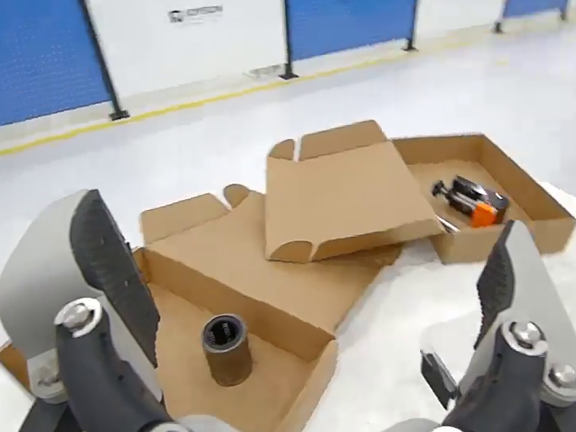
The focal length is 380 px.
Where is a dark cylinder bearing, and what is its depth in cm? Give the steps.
Position in the image: (224, 336)
Edge pixels: (221, 315), (232, 385)
Size in the image = sqrt((232 - 221)^2 + (385 - 315)^2) = 71 px
Real size ≈ 8.1 cm
Distance = focal length * real size / size in the image = 380 * 8.1 / 71 = 43.4 cm
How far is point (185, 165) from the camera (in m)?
2.101
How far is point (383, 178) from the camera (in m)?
0.690
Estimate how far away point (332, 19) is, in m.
3.142
